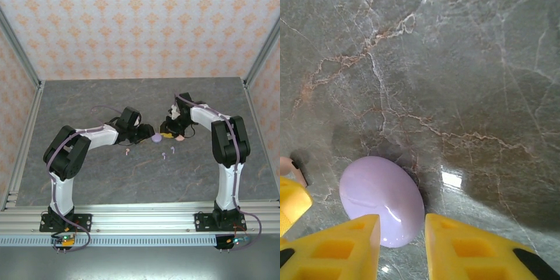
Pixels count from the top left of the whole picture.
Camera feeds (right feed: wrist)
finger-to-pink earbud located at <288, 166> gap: 0.128m.
